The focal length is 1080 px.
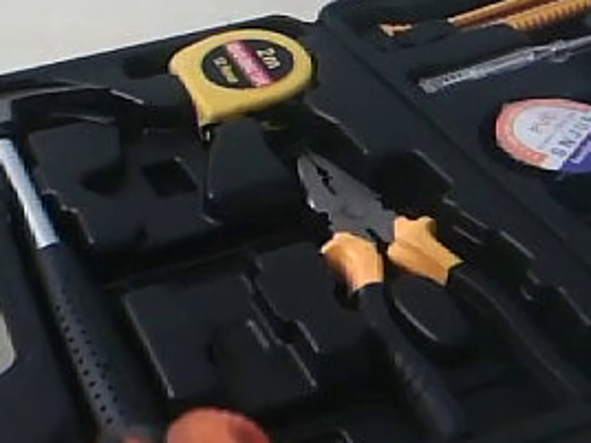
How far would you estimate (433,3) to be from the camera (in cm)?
52.7

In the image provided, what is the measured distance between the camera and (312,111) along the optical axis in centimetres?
44.6

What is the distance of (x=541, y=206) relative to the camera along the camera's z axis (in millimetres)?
392

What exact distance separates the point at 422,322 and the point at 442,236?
0.050 m

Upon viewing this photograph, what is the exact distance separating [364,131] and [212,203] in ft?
0.232

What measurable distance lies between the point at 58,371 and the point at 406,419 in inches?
4.23

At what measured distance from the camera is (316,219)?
41.0 cm

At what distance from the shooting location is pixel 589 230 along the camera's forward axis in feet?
1.255

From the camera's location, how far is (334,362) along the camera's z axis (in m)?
0.344

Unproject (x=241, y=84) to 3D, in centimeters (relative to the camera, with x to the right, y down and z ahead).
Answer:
(-2.3, -5.7, 45.5)

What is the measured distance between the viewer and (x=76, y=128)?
44.0cm

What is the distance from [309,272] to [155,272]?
0.183ft

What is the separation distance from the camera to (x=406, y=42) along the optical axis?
0.498 m

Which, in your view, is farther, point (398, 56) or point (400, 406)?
point (398, 56)

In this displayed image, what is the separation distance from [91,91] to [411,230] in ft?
0.503

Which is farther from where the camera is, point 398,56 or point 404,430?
point 398,56

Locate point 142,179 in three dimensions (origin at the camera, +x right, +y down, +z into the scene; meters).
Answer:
(-0.060, -0.016, 0.421)

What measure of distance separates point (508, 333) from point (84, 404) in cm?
13.6

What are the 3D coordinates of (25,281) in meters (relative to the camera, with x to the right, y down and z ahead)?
(-0.092, 0.020, 0.363)

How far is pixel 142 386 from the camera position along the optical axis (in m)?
0.330
